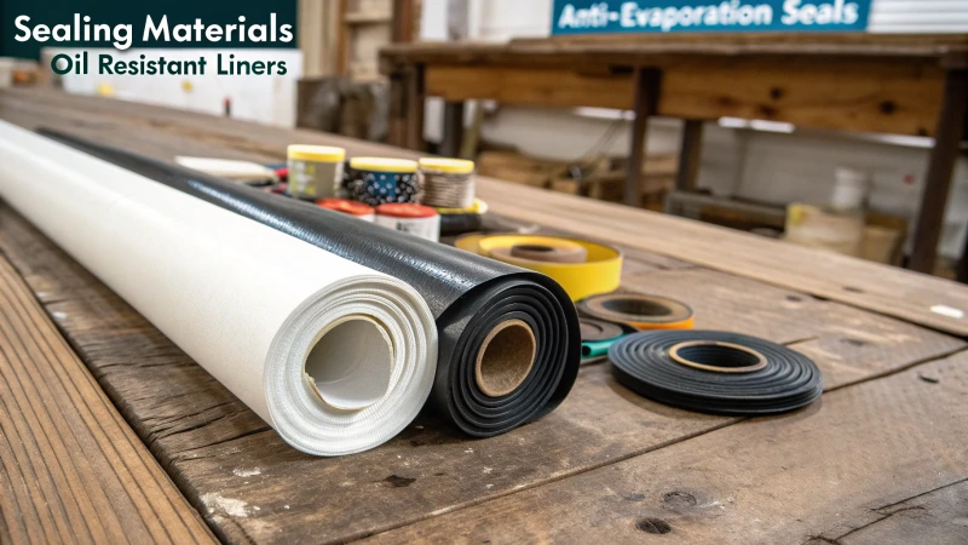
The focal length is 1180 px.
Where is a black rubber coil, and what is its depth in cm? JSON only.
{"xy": [715, 372], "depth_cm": 93.5}
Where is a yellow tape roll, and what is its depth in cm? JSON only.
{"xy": [563, 273], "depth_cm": 112.2}
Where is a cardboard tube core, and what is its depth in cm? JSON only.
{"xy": [718, 356], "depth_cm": 99.0}
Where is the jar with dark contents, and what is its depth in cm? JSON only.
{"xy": [381, 181], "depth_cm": 127.4}
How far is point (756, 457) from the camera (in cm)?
84.2
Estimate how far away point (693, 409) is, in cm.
90.8
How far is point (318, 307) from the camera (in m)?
0.796
